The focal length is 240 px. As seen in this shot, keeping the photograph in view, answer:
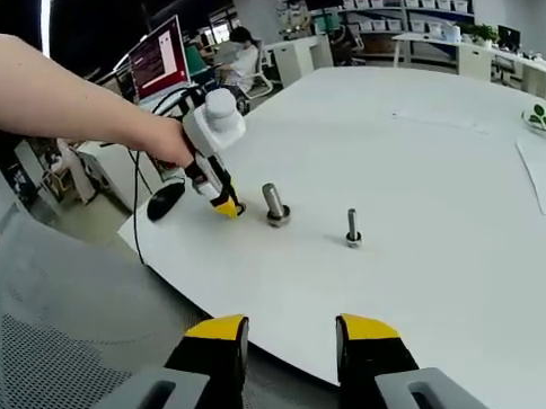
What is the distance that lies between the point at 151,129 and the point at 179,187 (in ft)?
0.91

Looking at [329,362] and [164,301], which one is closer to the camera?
[329,362]

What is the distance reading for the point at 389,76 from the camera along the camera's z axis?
793mm

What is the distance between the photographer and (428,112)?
0.50 meters

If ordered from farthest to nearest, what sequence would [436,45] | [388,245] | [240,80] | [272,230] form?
1. [436,45]
2. [240,80]
3. [272,230]
4. [388,245]

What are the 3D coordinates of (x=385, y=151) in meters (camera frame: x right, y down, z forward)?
(0.219, -0.106, 0.424)

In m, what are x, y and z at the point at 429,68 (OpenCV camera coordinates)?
(2.866, -2.602, 3.207)

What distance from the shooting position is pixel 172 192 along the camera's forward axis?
0.51m

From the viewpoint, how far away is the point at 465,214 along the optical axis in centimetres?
26.5

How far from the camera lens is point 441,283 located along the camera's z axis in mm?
215

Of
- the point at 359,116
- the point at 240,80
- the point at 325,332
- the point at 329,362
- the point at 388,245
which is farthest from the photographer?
the point at 240,80

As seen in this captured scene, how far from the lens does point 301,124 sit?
609 millimetres

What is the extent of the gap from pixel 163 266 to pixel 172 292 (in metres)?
0.06

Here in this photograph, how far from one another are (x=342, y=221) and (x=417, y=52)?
17.677ft

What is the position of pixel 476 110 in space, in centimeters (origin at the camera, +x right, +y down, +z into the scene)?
(57.9, -28.0, 45.8)

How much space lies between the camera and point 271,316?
25.8 centimetres

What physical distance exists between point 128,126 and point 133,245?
0.30 m

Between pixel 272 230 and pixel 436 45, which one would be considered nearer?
pixel 272 230

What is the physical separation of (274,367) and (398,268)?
18.4 cm

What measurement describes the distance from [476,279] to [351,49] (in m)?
4.85

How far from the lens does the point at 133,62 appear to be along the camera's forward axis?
0.71 m

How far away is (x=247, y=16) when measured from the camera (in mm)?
4305

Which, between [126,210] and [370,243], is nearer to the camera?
[370,243]
